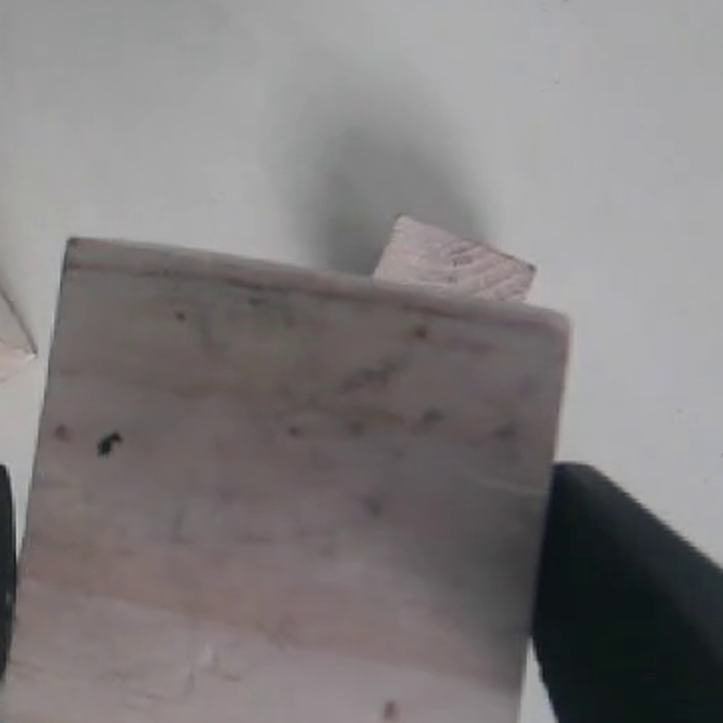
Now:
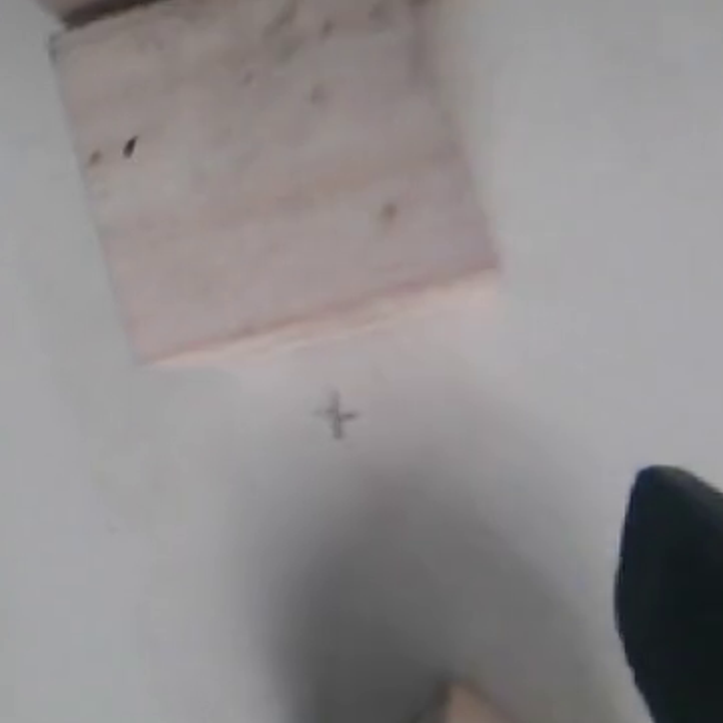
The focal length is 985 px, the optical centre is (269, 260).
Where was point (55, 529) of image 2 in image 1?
out of view
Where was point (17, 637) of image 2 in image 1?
out of view
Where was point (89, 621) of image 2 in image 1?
out of view
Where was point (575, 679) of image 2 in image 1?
out of view
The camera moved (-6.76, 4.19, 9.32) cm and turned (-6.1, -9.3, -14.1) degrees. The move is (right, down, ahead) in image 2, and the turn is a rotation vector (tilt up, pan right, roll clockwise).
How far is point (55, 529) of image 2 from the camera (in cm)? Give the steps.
Match in image 1: out of view, so can't triangulate
Depth ≈ 22.2 cm
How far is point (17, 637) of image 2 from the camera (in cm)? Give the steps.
Match in image 1: out of view, so can't triangulate
Depth ≈ 22.2 cm
